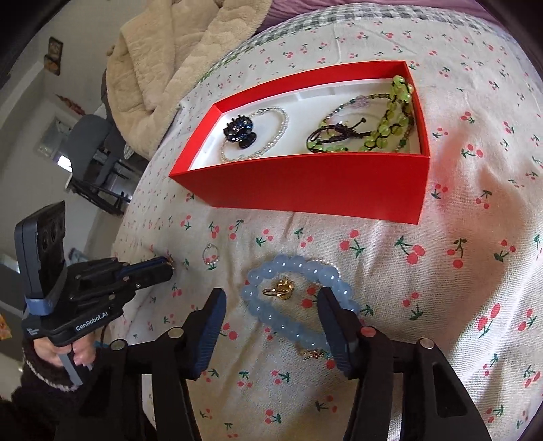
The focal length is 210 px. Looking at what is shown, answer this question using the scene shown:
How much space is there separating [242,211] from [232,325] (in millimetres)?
91

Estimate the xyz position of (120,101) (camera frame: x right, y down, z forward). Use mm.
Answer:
(-621, -558, 542)

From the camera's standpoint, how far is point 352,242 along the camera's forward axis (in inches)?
4.57

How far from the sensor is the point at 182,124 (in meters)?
0.41

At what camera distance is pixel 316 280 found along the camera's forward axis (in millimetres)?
120

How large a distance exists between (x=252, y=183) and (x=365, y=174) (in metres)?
0.07

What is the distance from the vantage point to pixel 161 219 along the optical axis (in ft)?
0.80

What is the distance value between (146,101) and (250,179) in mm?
716

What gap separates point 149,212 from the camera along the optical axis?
0.29m

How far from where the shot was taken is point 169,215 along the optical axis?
0.749 ft

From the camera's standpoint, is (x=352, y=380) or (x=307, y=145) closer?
(x=352, y=380)

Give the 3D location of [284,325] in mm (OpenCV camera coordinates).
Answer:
(7, 54, 122)

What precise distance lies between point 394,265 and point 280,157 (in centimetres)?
8.1

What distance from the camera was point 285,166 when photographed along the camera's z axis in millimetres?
96

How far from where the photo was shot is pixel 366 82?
102 mm

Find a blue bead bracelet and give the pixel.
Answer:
(299,299)

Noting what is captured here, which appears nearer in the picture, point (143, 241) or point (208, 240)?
point (208, 240)

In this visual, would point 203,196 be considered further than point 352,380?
Yes
